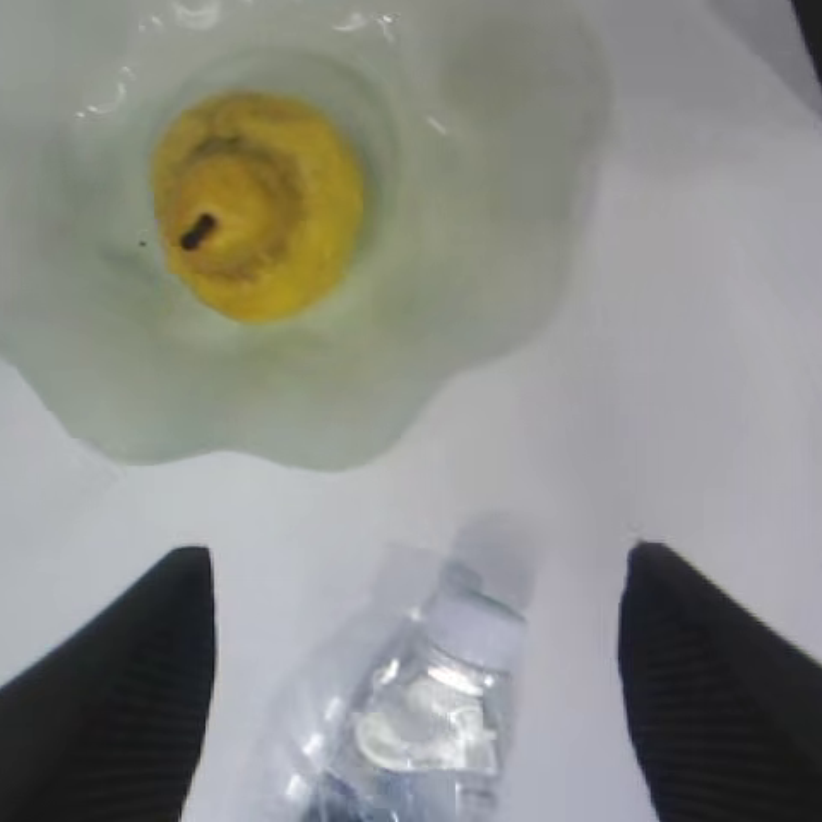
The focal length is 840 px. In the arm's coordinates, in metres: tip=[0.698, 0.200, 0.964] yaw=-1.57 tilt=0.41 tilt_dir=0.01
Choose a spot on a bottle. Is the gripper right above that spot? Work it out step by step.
Bottle: pixel (425, 735)
Going straight down, the gripper lands at: (411, 493)
Offset right in the image: about 0.004 m
Offset up in the image: about -0.073 m
Image right, in the arm's axes = (cos(yaw), sin(yaw)) = (cos(-1.57), sin(-1.57)) = (0.001, -1.000)
Image up, in the arm's axes = (-sin(yaw), cos(yaw)) = (1.000, 0.001)
Move = offset right * image right + offset up * image up = 0.004 * (0.001, -1.000) + (-0.073) * (1.000, 0.001) = (-0.073, -0.004) m
Goal = tip + move = (0.698, 0.200) + (-0.073, -0.004) = (0.625, 0.196) m
Distance to move = sqrt((-0.073)^2 + (-0.004)^2) = 0.073 m
Lined up (within 0.02 m)? 0.073 >= 0.02, so no
